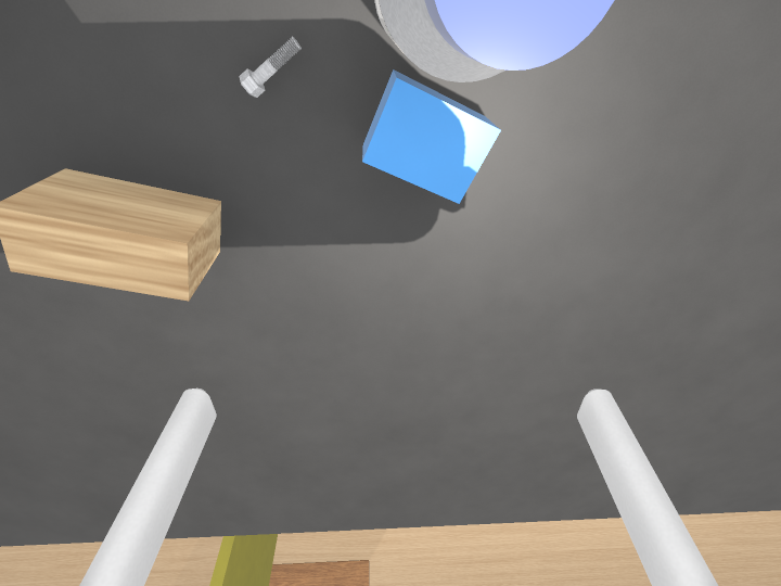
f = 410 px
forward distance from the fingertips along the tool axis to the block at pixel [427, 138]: 10.0cm
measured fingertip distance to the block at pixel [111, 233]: 14.3cm
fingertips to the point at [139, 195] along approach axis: 10.9cm
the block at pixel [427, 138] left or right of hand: right
